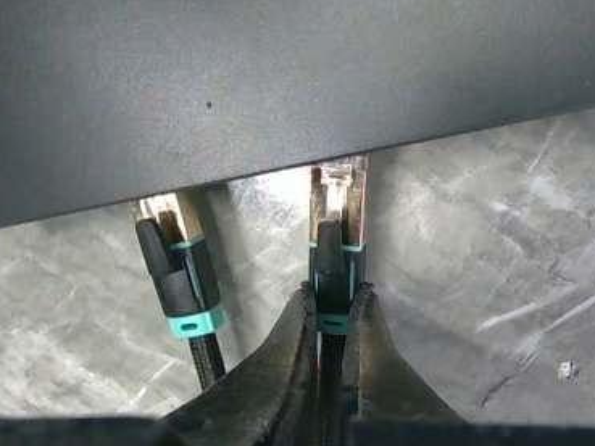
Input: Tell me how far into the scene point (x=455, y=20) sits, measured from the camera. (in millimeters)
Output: 109
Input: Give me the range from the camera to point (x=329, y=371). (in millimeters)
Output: 95
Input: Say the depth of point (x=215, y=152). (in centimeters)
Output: 12.7
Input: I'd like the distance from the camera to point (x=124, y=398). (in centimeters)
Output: 17.8
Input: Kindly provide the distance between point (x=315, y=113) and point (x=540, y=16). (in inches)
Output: 1.7
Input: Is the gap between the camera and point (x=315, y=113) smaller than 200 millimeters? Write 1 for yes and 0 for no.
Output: 1
